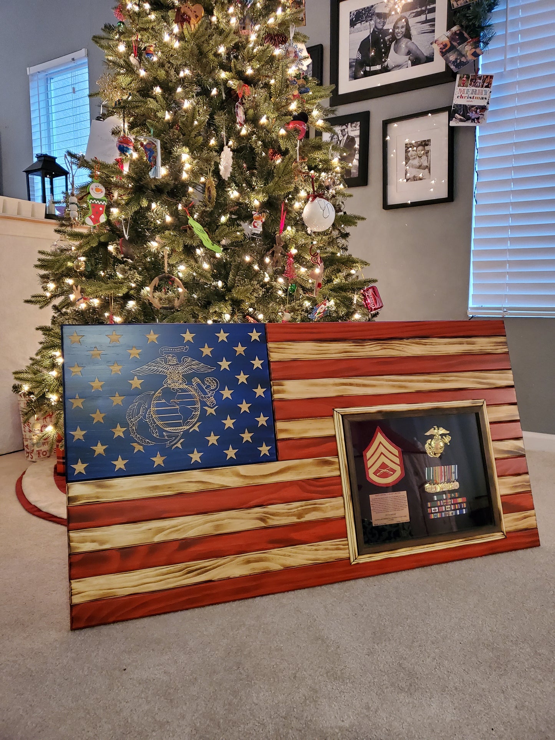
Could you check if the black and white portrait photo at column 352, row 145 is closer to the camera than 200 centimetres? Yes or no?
no
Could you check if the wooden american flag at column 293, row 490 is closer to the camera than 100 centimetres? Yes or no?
no
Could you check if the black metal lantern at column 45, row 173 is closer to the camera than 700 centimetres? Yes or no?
yes
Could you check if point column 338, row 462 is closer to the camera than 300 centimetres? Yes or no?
yes
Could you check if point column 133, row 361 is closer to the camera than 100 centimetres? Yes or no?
no
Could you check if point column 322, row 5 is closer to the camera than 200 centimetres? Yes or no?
no
